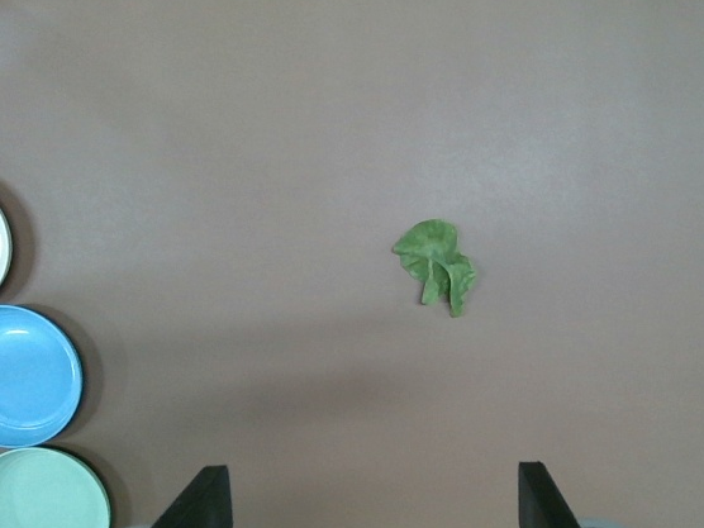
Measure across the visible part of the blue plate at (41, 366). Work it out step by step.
True span ≈ 17.7 cm
Edges: (41, 315), (41, 442)
Apparent span = 442 − 315 = 127 px
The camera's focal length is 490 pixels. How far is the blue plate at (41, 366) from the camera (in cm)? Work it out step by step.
Distance from the camera = focal length × true span / apparent span = 490 × 17.7 / 127 = 68.3 cm
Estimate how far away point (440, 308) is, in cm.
65.3
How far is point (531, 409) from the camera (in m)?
0.665
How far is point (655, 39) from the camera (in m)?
0.605
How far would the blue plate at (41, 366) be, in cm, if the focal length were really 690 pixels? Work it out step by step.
Distance from the camera = focal length × true span / apparent span = 690 × 17.7 / 127 = 96.2 cm
